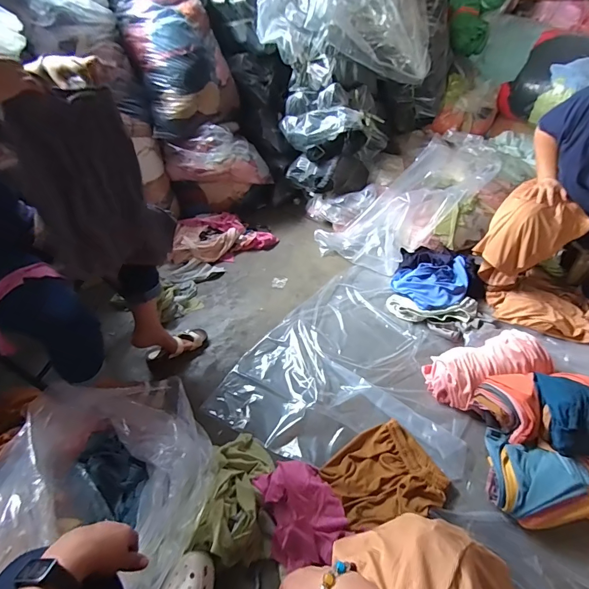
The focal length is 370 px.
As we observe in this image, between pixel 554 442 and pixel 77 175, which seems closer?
pixel 77 175

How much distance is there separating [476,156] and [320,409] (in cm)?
135.9

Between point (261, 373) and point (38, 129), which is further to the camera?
point (261, 373)

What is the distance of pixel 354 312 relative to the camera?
1.462 metres

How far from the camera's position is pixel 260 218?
2.130 meters

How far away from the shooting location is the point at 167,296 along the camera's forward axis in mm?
1490

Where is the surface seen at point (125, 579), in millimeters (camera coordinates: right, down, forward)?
(-345, 584, 765)

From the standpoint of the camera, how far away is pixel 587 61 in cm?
172.8

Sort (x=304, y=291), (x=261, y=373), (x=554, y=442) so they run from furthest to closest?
(x=304, y=291)
(x=261, y=373)
(x=554, y=442)

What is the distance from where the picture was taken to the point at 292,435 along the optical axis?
3.565 ft

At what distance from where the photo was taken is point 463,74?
1.939 m

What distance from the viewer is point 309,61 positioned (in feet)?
5.919

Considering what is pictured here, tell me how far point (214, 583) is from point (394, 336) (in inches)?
35.20

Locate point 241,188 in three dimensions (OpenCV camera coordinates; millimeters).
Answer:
(-286, -569, 2000)

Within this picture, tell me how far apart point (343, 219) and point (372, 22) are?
2.887ft

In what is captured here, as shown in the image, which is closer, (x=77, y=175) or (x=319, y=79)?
(x=77, y=175)

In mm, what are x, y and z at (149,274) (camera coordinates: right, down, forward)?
(-462, -64, 1193)

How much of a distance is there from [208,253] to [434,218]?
1.033 metres

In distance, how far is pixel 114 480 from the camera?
965 millimetres

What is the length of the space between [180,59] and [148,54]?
0.161m

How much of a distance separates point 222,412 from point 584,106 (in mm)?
1472

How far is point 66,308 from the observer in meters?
0.922

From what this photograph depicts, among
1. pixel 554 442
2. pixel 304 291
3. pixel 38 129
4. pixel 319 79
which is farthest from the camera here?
pixel 319 79
